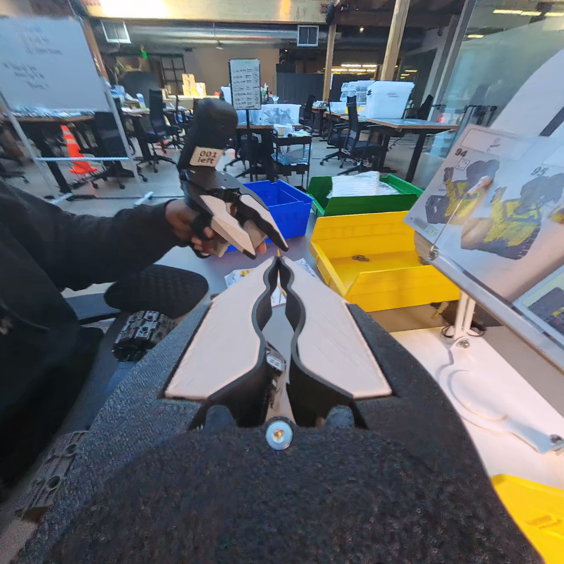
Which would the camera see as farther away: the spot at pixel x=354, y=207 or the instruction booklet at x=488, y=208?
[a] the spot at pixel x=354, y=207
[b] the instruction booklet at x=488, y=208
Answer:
[a] the spot at pixel x=354, y=207
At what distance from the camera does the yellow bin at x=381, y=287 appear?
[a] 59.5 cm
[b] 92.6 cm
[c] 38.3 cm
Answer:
[c] 38.3 cm
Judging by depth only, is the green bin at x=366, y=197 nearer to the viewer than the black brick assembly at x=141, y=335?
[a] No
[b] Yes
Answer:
[a] No
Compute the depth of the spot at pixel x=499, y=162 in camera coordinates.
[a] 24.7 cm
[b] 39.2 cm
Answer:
[a] 24.7 cm
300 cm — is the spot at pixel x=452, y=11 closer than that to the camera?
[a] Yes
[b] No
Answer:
[b] No
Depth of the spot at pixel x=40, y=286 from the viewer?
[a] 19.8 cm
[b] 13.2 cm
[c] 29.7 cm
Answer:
[c] 29.7 cm
